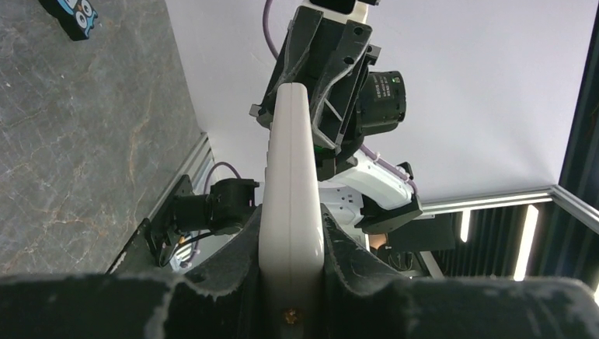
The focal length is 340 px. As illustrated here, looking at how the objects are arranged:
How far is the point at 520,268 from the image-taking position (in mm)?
3033

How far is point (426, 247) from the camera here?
1.109 m

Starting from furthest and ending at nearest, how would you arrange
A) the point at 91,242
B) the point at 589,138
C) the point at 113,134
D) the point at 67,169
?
the point at 589,138
the point at 113,134
the point at 91,242
the point at 67,169

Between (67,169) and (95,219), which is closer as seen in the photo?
(67,169)

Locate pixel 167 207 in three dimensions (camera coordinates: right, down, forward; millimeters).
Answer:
(-220, 63, 558)

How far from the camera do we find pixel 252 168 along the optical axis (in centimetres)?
89.2

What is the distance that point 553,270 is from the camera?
2.645m

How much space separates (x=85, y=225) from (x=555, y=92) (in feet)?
3.288

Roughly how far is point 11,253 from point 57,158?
10.3cm

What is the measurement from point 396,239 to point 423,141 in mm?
413

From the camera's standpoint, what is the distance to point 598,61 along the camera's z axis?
2027mm

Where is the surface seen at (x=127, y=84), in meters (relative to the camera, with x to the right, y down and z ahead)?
(-0.254, -0.125, 0.488)

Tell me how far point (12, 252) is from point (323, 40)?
31.0 cm

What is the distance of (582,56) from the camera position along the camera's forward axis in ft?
2.541

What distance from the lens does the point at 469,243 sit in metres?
3.948

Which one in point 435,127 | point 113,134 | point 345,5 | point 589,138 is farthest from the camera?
point 589,138

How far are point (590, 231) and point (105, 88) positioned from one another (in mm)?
2956

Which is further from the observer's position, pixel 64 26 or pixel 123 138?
pixel 123 138

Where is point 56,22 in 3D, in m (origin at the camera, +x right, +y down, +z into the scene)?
(-0.263, -0.159, 0.355)

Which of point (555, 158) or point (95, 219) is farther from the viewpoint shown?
point (555, 158)

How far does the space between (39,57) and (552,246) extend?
3306mm

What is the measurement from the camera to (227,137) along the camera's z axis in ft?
2.784

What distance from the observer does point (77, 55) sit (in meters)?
0.384
